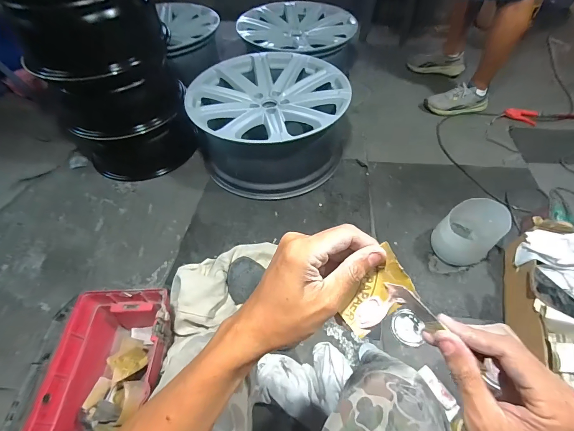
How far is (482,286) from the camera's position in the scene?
85.8 centimetres

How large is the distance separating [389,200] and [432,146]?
37.2 cm

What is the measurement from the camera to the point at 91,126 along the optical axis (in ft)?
3.76

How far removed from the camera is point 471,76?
130.6cm

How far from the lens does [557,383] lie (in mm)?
203

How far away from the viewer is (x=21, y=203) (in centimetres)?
111.4

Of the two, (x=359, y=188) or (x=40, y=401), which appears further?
(x=359, y=188)

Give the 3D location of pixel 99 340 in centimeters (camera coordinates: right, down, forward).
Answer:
(-45.8, 30.4, 73.8)

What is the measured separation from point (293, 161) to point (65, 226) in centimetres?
82.3

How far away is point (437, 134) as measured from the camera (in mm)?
1328

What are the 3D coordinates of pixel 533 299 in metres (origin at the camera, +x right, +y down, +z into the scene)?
(0.567, 0.193, 0.696)

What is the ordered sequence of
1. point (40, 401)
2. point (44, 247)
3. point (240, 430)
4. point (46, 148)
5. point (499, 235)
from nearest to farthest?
1. point (240, 430)
2. point (40, 401)
3. point (499, 235)
4. point (44, 247)
5. point (46, 148)

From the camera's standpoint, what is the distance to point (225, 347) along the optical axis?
0.24 metres

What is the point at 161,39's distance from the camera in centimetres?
99.8

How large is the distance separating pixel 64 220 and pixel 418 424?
119.9 centimetres

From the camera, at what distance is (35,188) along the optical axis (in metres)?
1.16

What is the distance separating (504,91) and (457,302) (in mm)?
1676

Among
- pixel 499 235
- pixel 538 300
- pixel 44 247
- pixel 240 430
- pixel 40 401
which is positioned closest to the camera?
pixel 240 430

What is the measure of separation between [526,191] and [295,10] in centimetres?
136.3

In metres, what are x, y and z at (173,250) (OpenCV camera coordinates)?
(-0.363, 0.110, 0.965)

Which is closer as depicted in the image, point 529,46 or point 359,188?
point 359,188

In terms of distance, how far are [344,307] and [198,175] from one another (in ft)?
3.31

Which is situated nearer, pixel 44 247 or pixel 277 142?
pixel 277 142
